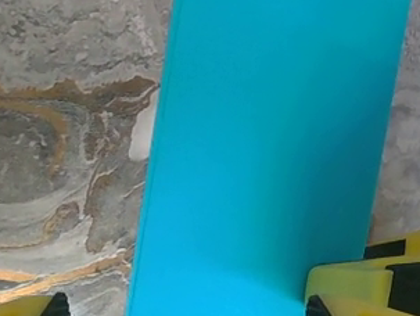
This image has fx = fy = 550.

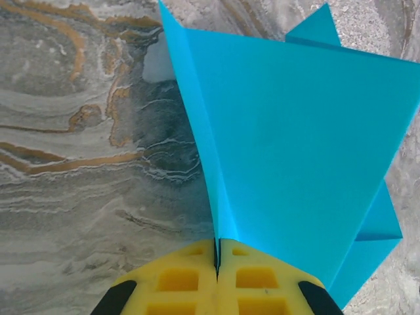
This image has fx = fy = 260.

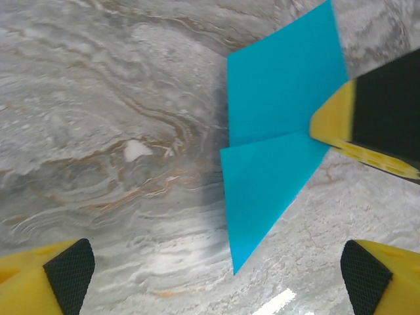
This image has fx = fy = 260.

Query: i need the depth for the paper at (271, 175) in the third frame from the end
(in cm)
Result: 16.3 cm.
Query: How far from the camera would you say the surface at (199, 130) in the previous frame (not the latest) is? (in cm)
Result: 9.8 cm.
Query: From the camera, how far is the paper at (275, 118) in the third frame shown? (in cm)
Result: 19.4 cm.
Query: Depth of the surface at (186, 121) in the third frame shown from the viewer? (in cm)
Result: 23.5 cm.
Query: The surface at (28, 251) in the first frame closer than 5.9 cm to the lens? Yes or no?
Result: No.
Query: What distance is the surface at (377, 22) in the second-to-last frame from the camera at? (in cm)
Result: 16.5 cm.
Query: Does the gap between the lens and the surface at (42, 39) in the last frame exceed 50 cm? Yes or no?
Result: No.
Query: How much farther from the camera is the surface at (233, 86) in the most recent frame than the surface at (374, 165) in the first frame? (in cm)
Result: 3.9 cm.
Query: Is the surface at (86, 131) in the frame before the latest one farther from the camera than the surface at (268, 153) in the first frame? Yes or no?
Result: No.
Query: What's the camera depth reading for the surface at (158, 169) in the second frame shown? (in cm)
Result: 9.1 cm.
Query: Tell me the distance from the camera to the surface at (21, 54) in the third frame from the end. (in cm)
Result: 10.7 cm.
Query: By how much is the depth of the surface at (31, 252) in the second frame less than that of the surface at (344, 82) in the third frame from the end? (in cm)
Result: 10.6 cm.
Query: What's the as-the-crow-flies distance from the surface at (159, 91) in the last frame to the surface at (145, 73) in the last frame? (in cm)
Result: 2.1 cm.
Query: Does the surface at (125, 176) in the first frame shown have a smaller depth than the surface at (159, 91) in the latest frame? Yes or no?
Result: Yes.
